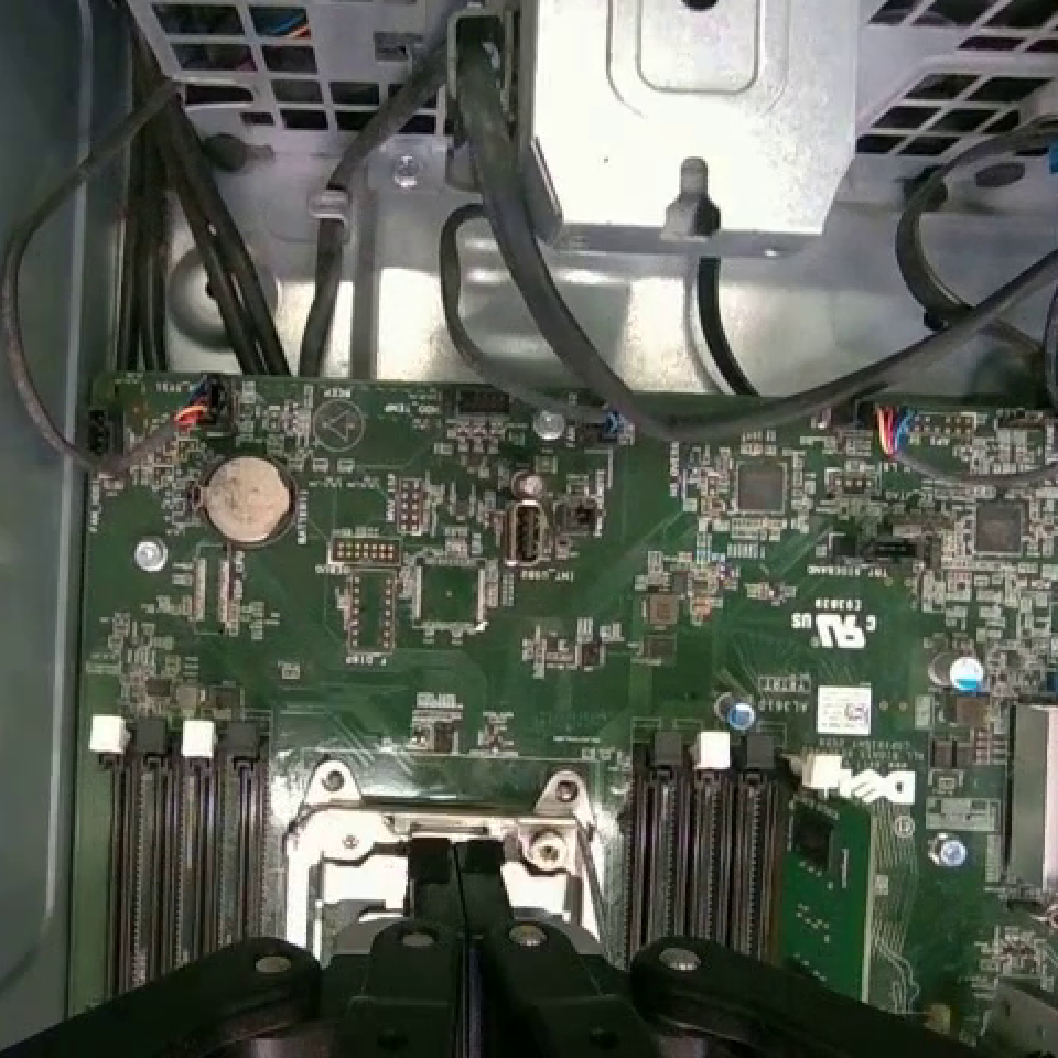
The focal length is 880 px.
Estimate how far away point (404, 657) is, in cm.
21.0
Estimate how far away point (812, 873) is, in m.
0.19
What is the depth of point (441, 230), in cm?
22.5
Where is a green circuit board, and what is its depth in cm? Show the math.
Location: (463, 605)
Opposite edges: (80, 690), (1012, 720)
Apparent span = sqrt((1012 - 80)^2 + (720 - 690)^2) = 932 px
Actual span: about 22.5 cm
Distance = focal length * actual span / apparent span = 880 * 22.5 / 932 = 21.2 cm
